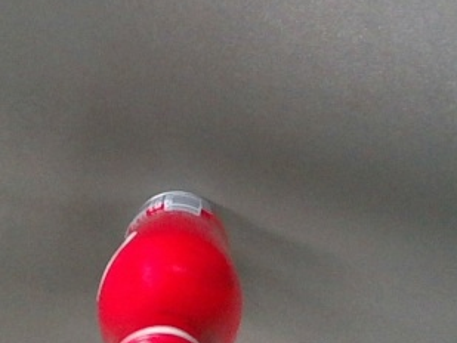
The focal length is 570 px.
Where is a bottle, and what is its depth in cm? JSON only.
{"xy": [169, 291], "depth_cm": 16.6}
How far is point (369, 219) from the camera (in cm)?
30.3
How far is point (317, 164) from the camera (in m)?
0.301
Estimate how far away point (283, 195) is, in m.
0.303
